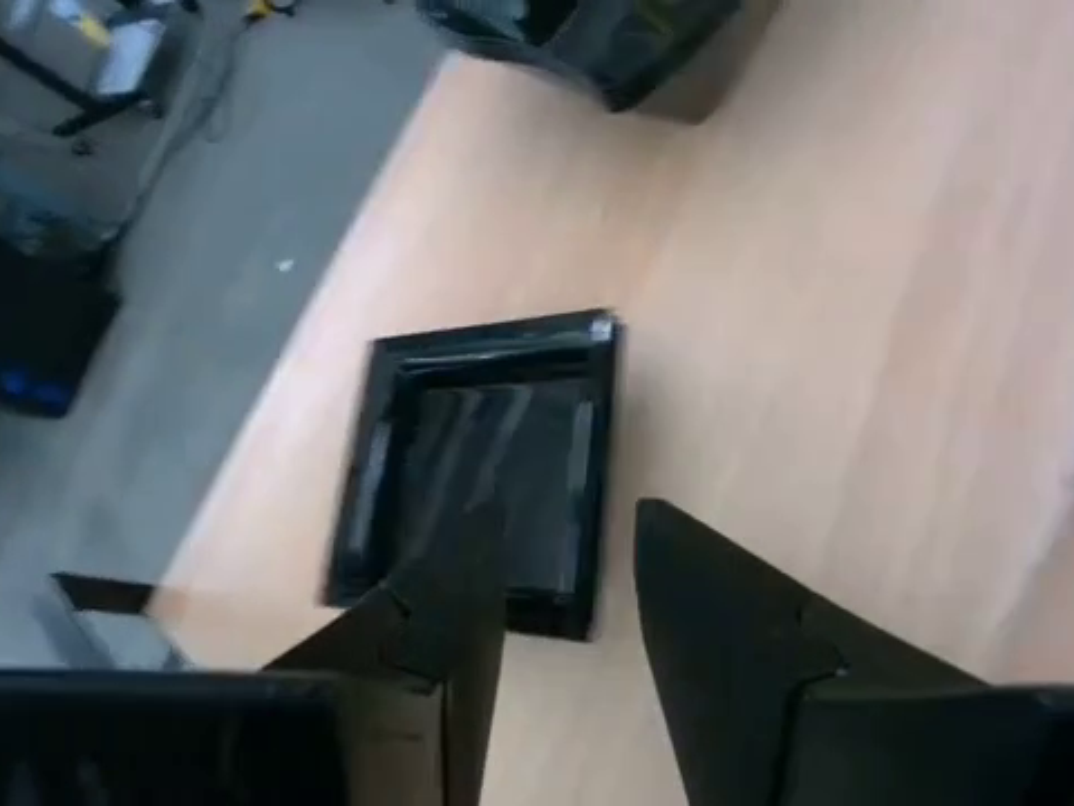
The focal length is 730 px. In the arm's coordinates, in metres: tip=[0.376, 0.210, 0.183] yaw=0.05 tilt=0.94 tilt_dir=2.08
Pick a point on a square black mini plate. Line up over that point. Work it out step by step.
Square black mini plate: at (486, 404)
Where the gripper would land: (663, 587)
Gap right in the image ≈ -0.028 m
Gap up in the image ≈ 0.039 m
Image right, in the arm's axes = (cos(yaw), sin(yaw)) = (cos(0.05), sin(0.05)) = (0.999, 0.050)
Image up, in the arm's axes = (-sin(yaw), cos(yaw)) = (-0.050, 0.999)
Move = gap right · image right + gap up · image up = -0.028 · (0.999, 0.050) + 0.039 · (-0.050, 0.999) = (-0.030, 0.038) m
Target = tip + move = (0.376, 0.210) + (-0.030, 0.038) = (0.346, 0.248) m
Length of the move = √((-0.030)² + 0.038²) = 0.048 m
Lined up before the move (within 0.02 m)? 0.048 ≥ 0.02, so no
